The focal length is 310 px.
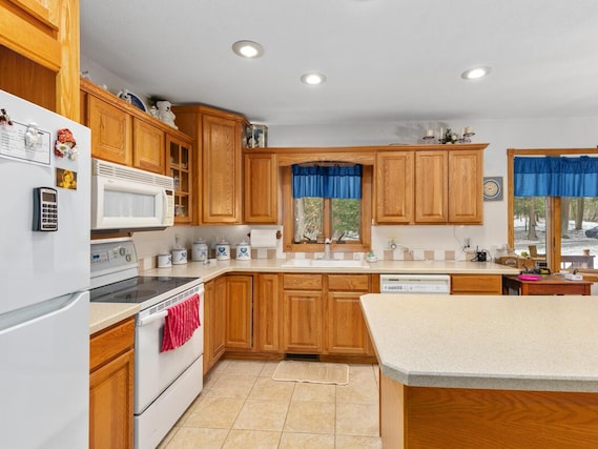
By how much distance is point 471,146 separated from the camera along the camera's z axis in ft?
9.85

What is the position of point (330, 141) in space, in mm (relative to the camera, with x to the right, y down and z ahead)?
(365, -942, 3480)

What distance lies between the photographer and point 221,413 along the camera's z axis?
215 centimetres

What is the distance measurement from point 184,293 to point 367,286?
62.0 inches

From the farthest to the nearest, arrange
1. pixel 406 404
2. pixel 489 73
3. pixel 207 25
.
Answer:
1. pixel 489 73
2. pixel 207 25
3. pixel 406 404

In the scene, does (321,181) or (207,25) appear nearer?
(207,25)

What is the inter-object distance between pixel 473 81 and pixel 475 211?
1239mm

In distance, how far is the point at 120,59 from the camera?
2.20 metres

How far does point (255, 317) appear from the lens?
2905 mm

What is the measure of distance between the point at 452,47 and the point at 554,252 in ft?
8.72

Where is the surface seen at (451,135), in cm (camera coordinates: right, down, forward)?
(157, -92, 310)

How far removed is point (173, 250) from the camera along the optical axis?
2.98 meters

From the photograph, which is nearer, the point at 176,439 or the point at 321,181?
the point at 176,439

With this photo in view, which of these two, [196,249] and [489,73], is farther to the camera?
[196,249]

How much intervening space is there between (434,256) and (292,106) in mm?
2191

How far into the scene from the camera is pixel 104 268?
2.06m

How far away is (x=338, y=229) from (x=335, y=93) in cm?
149

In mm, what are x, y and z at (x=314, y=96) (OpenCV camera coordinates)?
(147, -1151, 2758)

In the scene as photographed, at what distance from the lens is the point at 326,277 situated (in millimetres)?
2853

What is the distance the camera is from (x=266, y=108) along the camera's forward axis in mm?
3067

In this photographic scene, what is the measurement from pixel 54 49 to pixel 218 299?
6.72 ft

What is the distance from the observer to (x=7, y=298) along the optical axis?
2.84 feet

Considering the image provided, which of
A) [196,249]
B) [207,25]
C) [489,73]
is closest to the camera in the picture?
[207,25]
